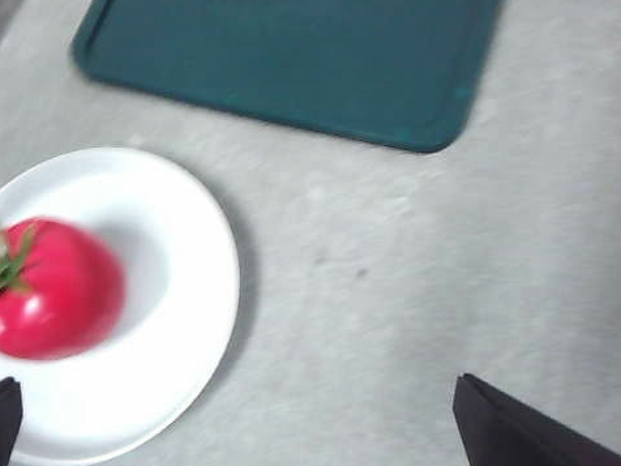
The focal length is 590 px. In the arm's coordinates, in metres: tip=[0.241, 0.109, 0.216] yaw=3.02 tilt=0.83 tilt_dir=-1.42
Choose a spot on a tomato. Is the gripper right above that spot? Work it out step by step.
Tomato: at (42, 285)
Spot straight below the gripper: (344, 464)
Gap right in the picture ≈ -0.133 m
Gap up in the picture ≈ 0.079 m
Picture right, in the arm's axes = (cos(yaw), sin(yaw)) = (cos(3.02), sin(3.02)) = (-0.993, 0.121)
Picture up, in the arm's axes = (-sin(yaw), cos(yaw)) = (-0.121, -0.993)
Move = gap right × picture right + gap up × picture up = -0.133 × (-0.993, 0.121) + 0.079 × (-0.121, -0.993) = (0.123, -0.095) m
Goal = tip + move = (0.241, 0.109) + (0.123, -0.095) = (0.364, 0.014) m
Distance to move = √(0.123² + (-0.095)²) = 0.155 m
Lined up (within 0.02 m)? 0.155 ≥ 0.02, so no
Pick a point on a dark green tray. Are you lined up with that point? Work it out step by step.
Dark green tray: at (347, 39)
Spot straight below the gripper: (344, 464)
Gap right in the picture ≈ 0.020 m
Gap up in the picture ≈ 0.248 m
Picture right, in the arm's axes = (cos(yaw), sin(yaw)) = (cos(3.02), sin(3.02)) = (-0.993, 0.121)
Picture up, in the arm's axes = (-sin(yaw), cos(yaw)) = (-0.121, -0.993)
Move = gap right × picture right + gap up × picture up = 0.020 × (-0.993, 0.121) + 0.248 × (-0.121, -0.993) = (-0.050, -0.244) m
Goal = tip + move = (0.241, 0.109) + (-0.050, -0.244) = (0.191, -0.135) m
Distance to move = √((-0.050)² + (-0.244)²) = 0.249 m
Lined up (within 0.02 m)? 0.249 ≥ 0.02, so no
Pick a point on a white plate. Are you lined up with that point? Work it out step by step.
White plate: at (98, 402)
Spot straight below the gripper: (344, 464)
Gap right in the picture ≈ -0.131 m
Gap up in the picture ≈ 0.032 m
Picture right, in the arm's axes = (cos(yaw), sin(yaw)) = (cos(3.02), sin(3.02)) = (-0.993, 0.121)
Picture up, in the arm's axes = (-sin(yaw), cos(yaw)) = (-0.121, -0.993)
Move = gap right × picture right + gap up × picture up = -0.131 × (-0.993, 0.121) + 0.032 × (-0.121, -0.993) = (0.126, -0.048) m
Goal = tip + move = (0.241, 0.109) + (0.126, -0.048) = (0.367, 0.061) m
Distance to move = √(0.126² + (-0.048)²) = 0.135 m
Lined up (within 0.02 m)? 0.135 ≥ 0.02, so no
